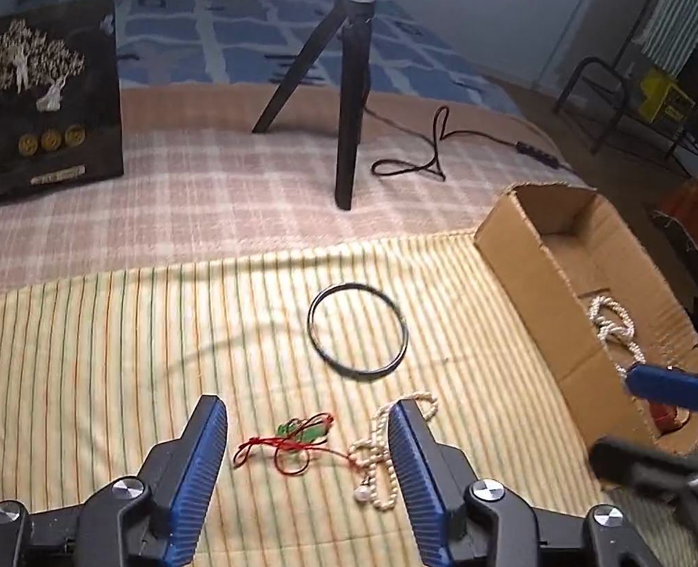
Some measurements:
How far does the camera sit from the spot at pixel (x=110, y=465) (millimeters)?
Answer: 178
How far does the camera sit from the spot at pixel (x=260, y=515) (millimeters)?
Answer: 189
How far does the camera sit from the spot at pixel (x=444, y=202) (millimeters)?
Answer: 400
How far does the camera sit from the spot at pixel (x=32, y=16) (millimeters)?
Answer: 184
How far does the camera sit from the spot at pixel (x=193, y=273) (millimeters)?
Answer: 263
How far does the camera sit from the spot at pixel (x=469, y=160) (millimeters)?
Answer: 467
